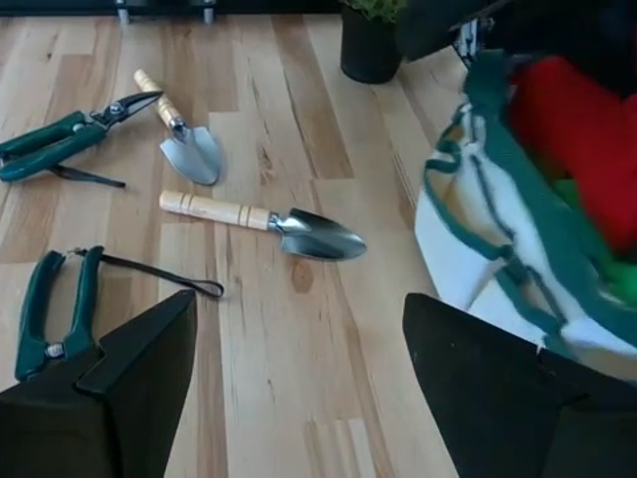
For the fingertips to be even with the trowel located at (319,239), the arm must advance 23.9 cm.
The range from the camera to the wooden handle located at (181,203) is 36.3 cm.
The wooden handle located at (181,203) is positioned to the gripper's left.
The sideways correction needed to align the end effector with the trowel located at (319,239) is 3.6 cm to the right.
